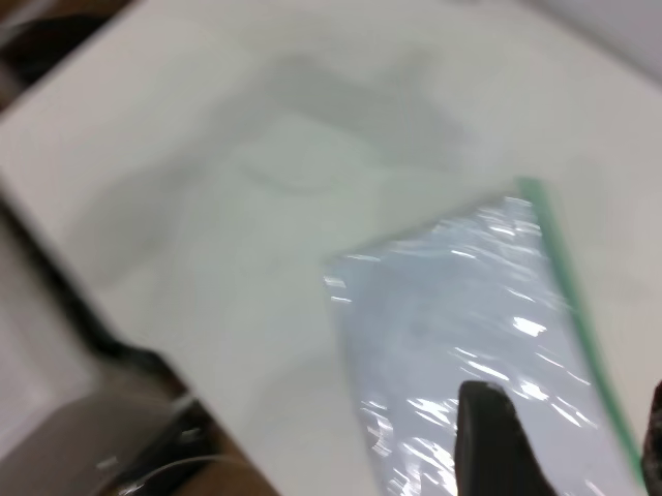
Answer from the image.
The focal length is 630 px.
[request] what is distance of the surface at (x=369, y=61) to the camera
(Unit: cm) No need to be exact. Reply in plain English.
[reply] Somewhere near 71 centimeters.
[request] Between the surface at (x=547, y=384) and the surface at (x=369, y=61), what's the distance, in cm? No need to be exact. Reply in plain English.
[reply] Close to 40 centimeters.
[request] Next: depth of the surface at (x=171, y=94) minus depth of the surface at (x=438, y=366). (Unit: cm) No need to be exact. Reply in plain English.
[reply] Around 18 centimeters deeper.
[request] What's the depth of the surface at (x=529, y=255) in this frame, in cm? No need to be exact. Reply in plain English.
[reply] Close to 60 centimeters.
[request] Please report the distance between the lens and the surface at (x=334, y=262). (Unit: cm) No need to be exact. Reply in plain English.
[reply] Roughly 64 centimeters from the viewpoint.
